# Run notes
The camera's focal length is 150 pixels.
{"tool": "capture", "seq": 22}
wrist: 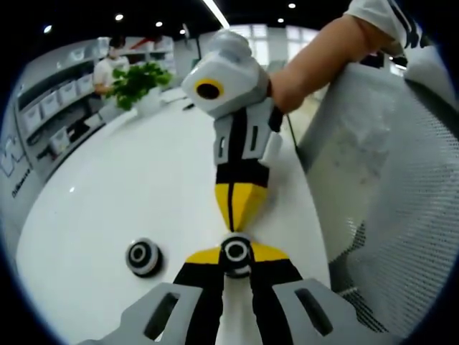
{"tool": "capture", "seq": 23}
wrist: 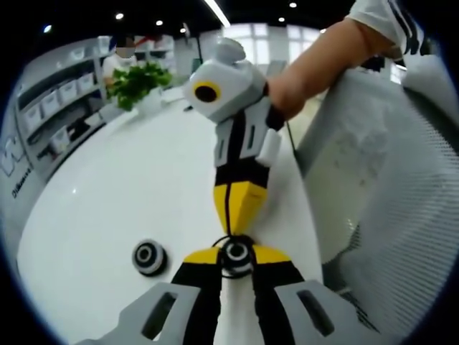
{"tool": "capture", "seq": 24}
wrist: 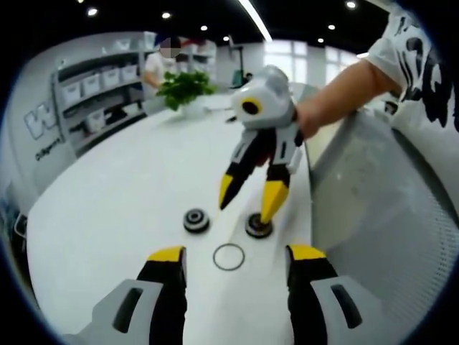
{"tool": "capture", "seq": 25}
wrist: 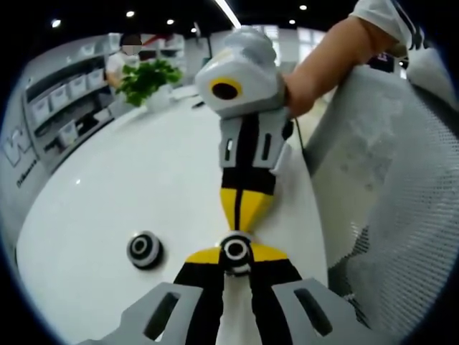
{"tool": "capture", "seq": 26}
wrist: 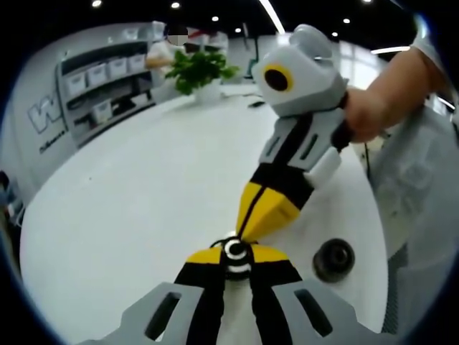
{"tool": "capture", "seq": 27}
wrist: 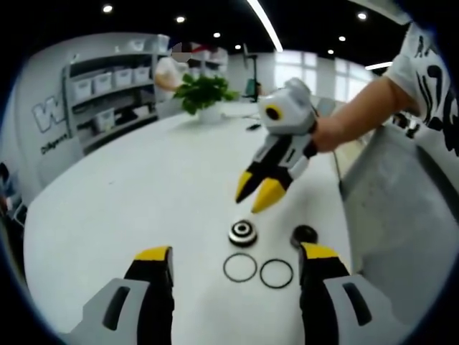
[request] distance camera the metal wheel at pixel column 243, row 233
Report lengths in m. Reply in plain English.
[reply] The camera is 0.202 m from the metal wheel at pixel column 243, row 233.
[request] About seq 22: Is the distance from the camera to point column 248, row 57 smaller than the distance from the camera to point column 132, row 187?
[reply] yes
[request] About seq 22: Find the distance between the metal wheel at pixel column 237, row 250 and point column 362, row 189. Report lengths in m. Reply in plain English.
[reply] Best guess: 0.157 m.
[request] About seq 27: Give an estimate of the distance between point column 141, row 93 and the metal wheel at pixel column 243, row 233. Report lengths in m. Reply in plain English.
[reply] Just about 2.946 m.
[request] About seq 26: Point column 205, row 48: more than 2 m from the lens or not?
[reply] yes
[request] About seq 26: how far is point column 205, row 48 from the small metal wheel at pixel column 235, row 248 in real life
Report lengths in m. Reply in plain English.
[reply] It comes to 4.038 m.
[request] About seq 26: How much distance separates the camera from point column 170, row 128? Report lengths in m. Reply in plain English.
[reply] Looks like 0.451 m.
